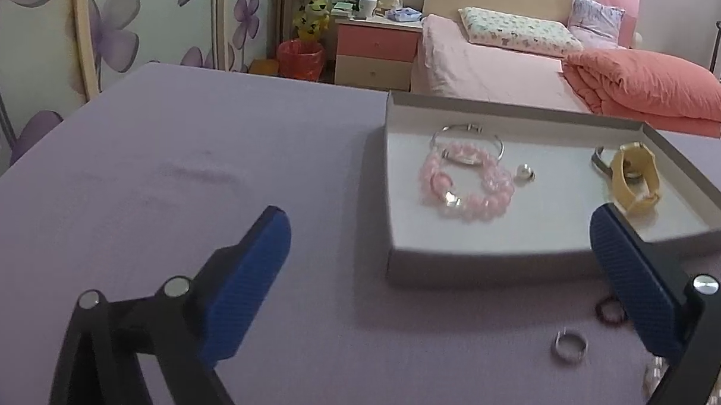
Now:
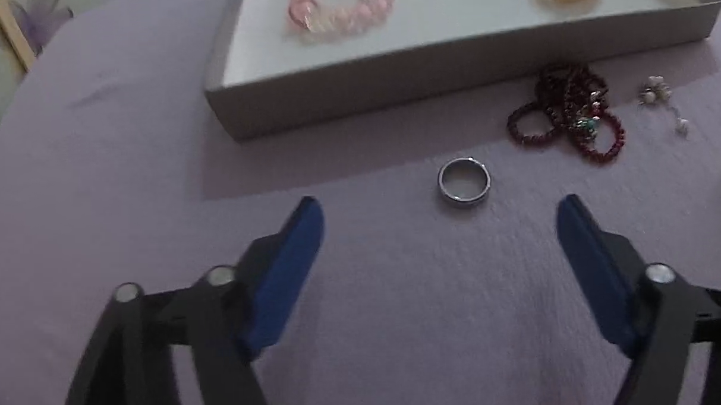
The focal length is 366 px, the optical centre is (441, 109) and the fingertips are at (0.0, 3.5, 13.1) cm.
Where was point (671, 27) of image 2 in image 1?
[706, 242]
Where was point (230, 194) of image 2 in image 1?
[390, 329]
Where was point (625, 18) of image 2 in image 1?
[680, 240]
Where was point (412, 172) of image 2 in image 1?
[533, 336]
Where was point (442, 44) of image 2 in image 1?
[559, 254]
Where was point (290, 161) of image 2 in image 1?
[442, 314]
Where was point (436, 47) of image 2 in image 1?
[554, 255]
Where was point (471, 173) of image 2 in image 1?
[574, 341]
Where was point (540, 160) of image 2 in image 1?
[616, 335]
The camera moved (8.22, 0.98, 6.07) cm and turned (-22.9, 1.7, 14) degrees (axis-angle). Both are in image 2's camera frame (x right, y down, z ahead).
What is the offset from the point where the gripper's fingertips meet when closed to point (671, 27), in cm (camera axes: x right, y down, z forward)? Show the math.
Same point in image 1: (706, 242)
Lens distortion: too large to triangulate
Depth by eye ≈ 19.7 cm
Right of the camera ≈ 14.8 cm
Down from the camera ≈ -5.3 cm
From the fingertips = (right, down, depth) − fingertips = (14.8, -5.3, 19.7) − (0.0, 3.5, 13.1) = (14.8, -8.8, 6.6) cm
Between the fingers? no
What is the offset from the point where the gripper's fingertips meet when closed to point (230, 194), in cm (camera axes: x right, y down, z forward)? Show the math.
Same point in image 1: (390, 329)
Lens distortion: too large to triangulate
Depth by eye ≈ 14.4 cm
Right of the camera ≈ -9.6 cm
Down from the camera ≈ 3.9 cm
From the fingertips = (right, down, depth) − fingertips = (-9.6, 3.9, 14.4) − (0.0, 3.5, 13.1) = (-9.6, 0.4, 1.3) cm
Between the fingers? no
